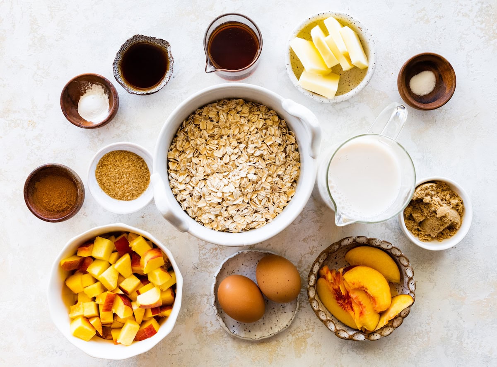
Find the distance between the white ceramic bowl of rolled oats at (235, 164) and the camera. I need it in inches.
Approximately 25.9 in.
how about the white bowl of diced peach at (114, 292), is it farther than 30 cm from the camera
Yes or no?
yes
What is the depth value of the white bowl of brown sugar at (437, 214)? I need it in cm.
Looks like 68.7 cm.
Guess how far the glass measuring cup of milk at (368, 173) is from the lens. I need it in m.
I'd estimate 0.643 m.
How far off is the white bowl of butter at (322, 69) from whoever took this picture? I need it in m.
About 0.694 m.
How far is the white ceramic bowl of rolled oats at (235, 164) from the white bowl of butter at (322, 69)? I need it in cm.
Roughly 15.2 cm.
